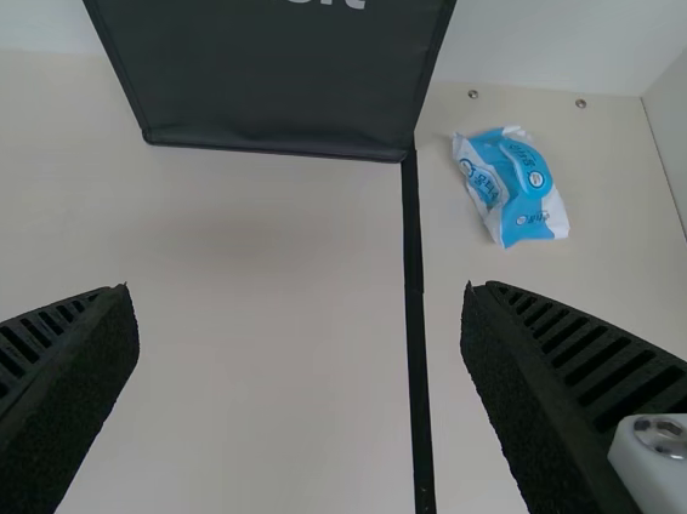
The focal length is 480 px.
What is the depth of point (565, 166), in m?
0.554
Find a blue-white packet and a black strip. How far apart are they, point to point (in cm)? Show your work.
Blue-white packet: at (511, 188), depth: about 46.4 cm
Black strip: at (412, 221), depth: about 50.6 cm
Offset in the image plane: about 9.5 cm
Depth offset = 50.6 - 46.4 = 4.2 cm
Straight-line distance = sqrt(offset in the image plane^2 + depth offset^2) = sqrt(9.5^2 + 4.2^2) = 10.4 cm
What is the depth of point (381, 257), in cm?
48.5
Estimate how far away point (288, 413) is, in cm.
41.2
